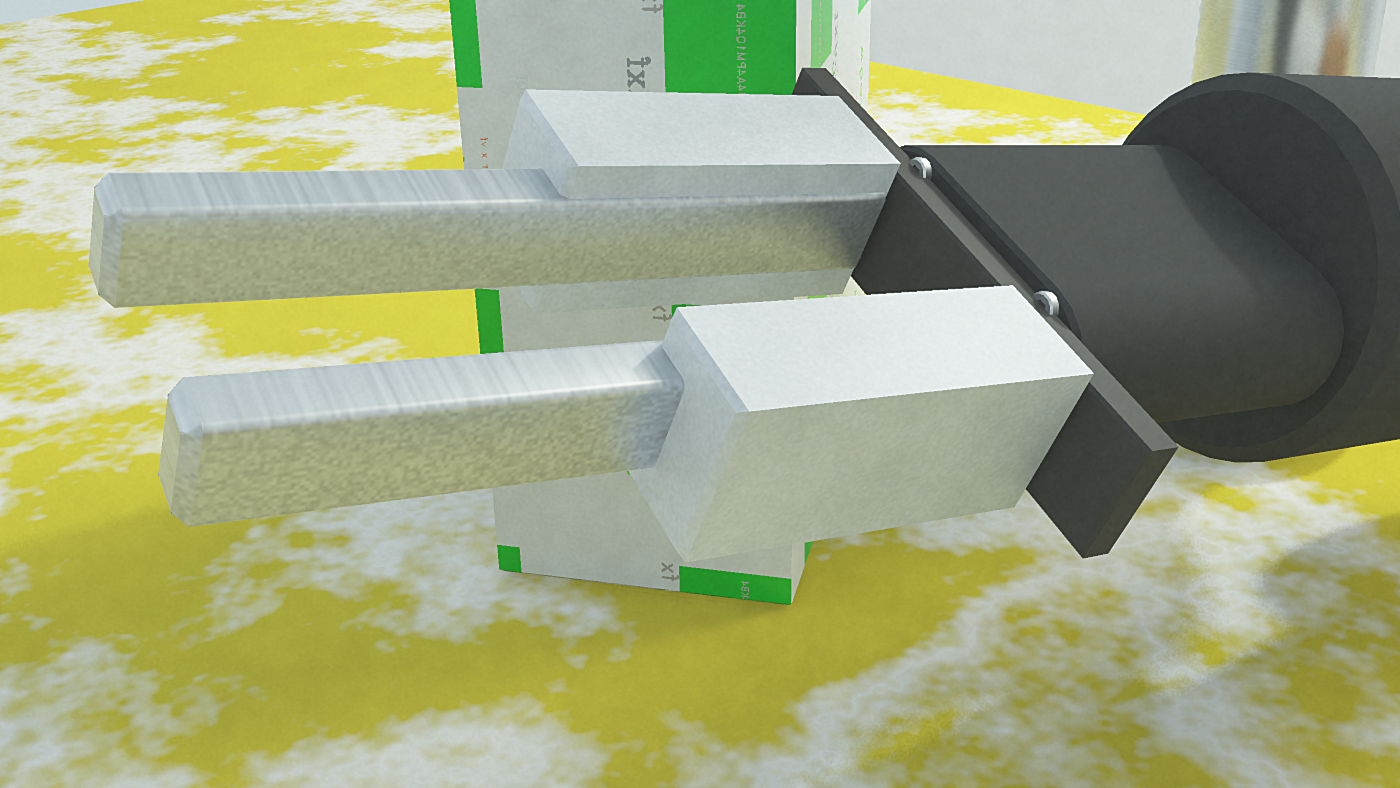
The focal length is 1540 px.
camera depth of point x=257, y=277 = 0.19 m
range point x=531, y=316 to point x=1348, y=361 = 0.16 m
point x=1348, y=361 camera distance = 0.25 m
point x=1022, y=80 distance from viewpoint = 3.09 m
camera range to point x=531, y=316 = 0.32 m
